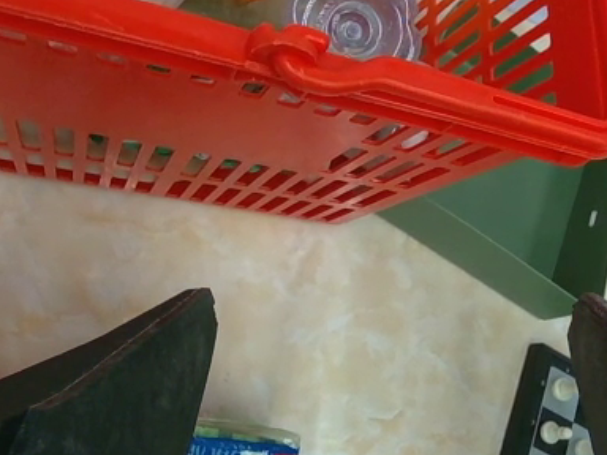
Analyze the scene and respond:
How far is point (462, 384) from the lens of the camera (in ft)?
1.466

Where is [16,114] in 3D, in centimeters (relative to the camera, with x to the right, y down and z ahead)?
(-12.4, -4.9, 28.5)

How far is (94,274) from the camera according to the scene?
38.7 centimetres

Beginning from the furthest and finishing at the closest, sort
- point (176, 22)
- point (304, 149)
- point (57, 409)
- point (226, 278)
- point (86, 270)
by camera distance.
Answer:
1. point (226, 278)
2. point (86, 270)
3. point (304, 149)
4. point (176, 22)
5. point (57, 409)

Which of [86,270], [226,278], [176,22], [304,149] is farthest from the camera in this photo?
[226,278]

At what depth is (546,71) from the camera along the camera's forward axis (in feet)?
0.930

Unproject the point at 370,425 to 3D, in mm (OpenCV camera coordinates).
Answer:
(46, 135, 415)

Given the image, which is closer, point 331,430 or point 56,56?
point 56,56

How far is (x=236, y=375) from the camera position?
397mm

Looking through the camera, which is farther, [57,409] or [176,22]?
[176,22]

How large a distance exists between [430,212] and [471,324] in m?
0.104

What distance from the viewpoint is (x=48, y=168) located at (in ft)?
1.179

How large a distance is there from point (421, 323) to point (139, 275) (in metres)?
0.198

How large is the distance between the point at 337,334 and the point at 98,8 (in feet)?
0.955

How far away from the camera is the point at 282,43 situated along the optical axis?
181 millimetres

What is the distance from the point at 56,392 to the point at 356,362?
349mm

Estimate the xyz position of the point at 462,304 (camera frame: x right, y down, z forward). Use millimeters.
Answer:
(123, 59, 466)

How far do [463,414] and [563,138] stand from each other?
27.7 centimetres

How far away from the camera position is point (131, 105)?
26.2 centimetres

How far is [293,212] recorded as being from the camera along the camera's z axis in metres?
0.410

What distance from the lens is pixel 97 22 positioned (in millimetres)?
180

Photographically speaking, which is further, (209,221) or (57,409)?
(209,221)

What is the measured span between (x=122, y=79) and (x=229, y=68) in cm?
6.1
